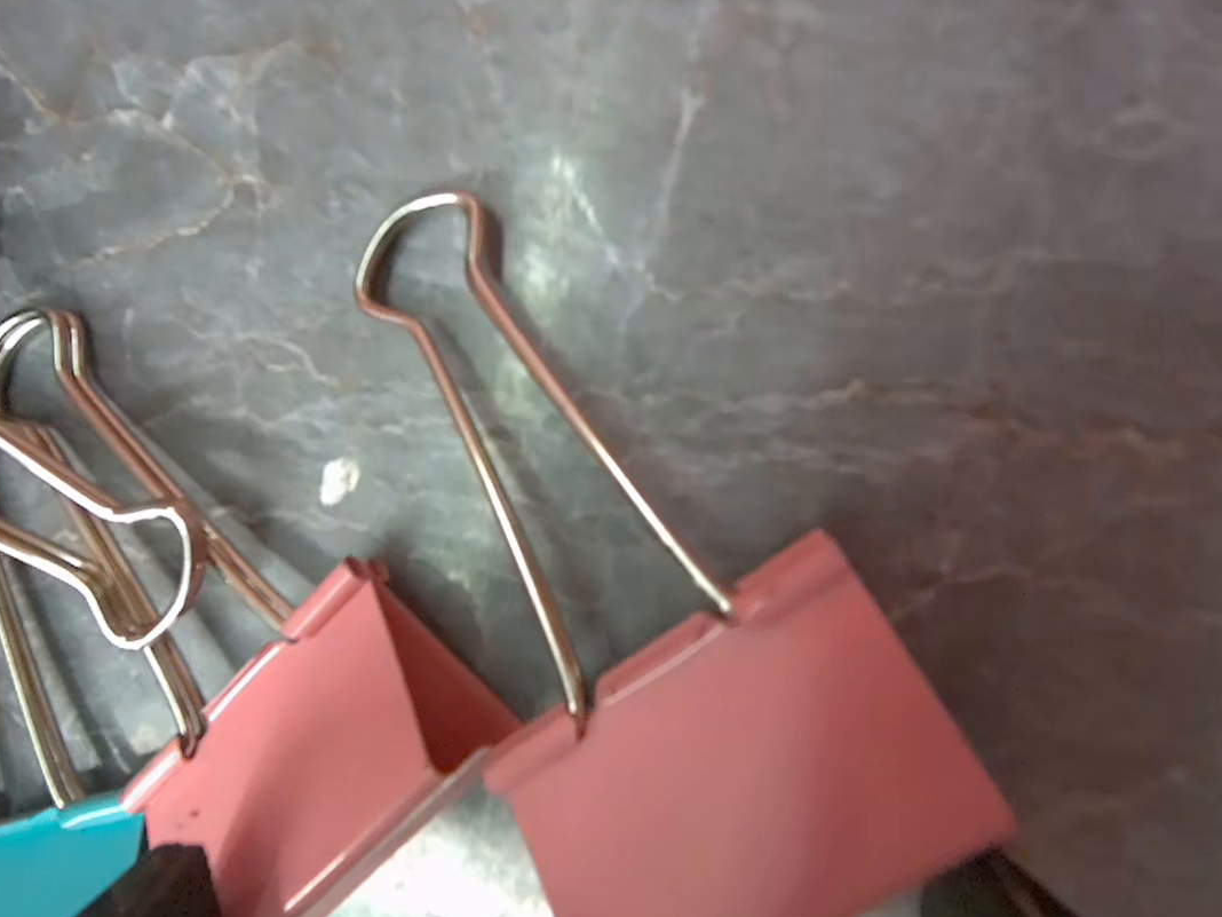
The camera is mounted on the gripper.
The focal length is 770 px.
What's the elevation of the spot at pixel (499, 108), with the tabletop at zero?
0.0 centimetres
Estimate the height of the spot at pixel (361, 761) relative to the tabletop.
1.9 centimetres
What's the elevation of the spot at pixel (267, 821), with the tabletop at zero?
1.8 centimetres
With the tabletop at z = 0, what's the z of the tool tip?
1.7 centimetres
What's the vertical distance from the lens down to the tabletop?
10.6 centimetres
